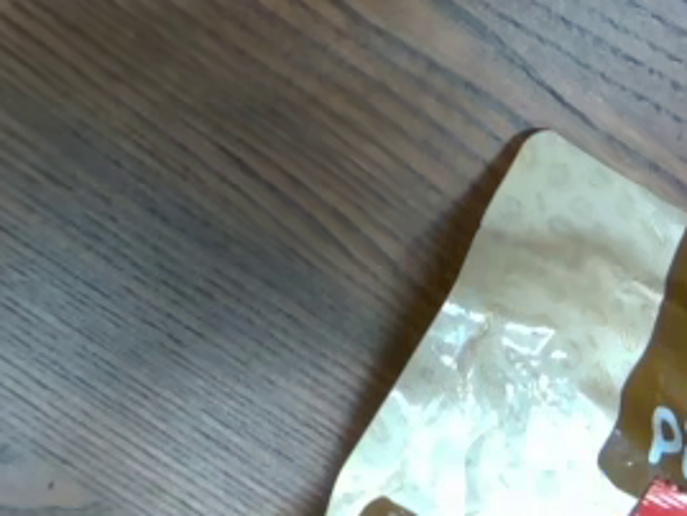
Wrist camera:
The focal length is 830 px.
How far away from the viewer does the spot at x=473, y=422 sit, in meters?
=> 0.200 meters.
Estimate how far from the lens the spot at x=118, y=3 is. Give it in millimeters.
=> Close to 185 millimeters.
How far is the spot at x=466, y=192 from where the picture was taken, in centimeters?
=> 20.1 centimeters.
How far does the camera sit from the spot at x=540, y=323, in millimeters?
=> It's roughly 195 millimeters from the lens.
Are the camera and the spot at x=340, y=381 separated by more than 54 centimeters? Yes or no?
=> No
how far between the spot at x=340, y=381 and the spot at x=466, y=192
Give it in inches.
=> It comes to 2.3 inches.
